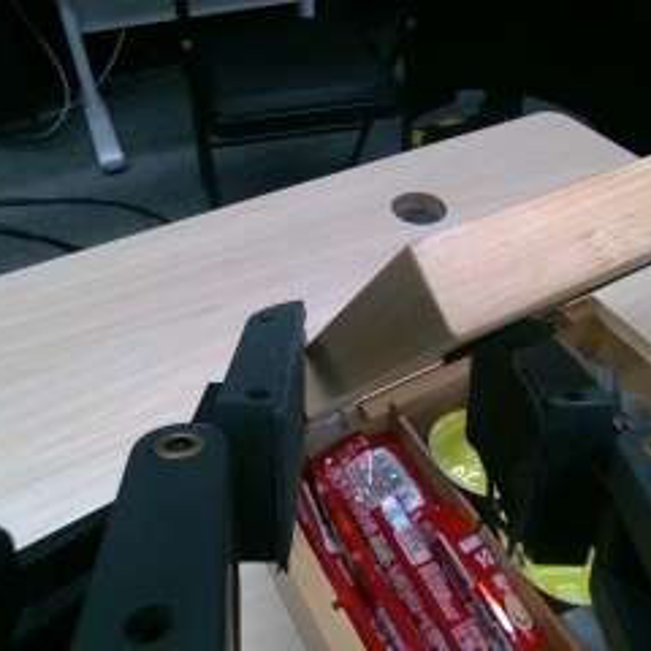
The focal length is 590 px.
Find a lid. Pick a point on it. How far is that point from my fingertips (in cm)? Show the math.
Where the fingertips would meet: pixel (392, 364), depth ≈ 11.4 cm
Lid: pixel (492, 272), depth ≈ 7.4 cm
Forward = object depth - fingertip depth = 7.4 - 11.4 = -4.0 cm
Right of the fingertips ≈ 0.9 cm
Down from the fingertips ≈ -1.4 cm
Distance = sqrt(forward^2 + right^2 + down^2) = sqrt((-4.0)^2 + 0.9^2 + (-1.4)^2) = 4.3 cm
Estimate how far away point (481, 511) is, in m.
0.26
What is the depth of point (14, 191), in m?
1.62
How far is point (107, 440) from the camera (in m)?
0.36
